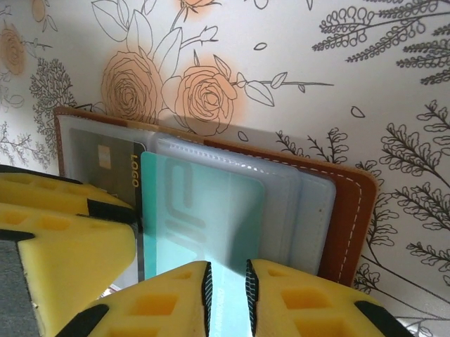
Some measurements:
Approach-axis distance from fingertips to the teal card located at (204, 211), please.
14 millimetres
how should u move the fingers to reach the card holder located at (349, 225) (side, height, depth)
(A) right: 36 millimetres / up: 21 millimetres / back: 2 millimetres (B) left: 36 millimetres / down: 21 millimetres / back: 2 millimetres (C) right: 36 millimetres / down: 21 millimetres / back: 2 millimetres (D) left: 36 millimetres / up: 21 millimetres / back: 2 millimetres
A
Relative to the gripper, how far over to the left or right is the teal card located at (204, 211)?
left: 9 millimetres
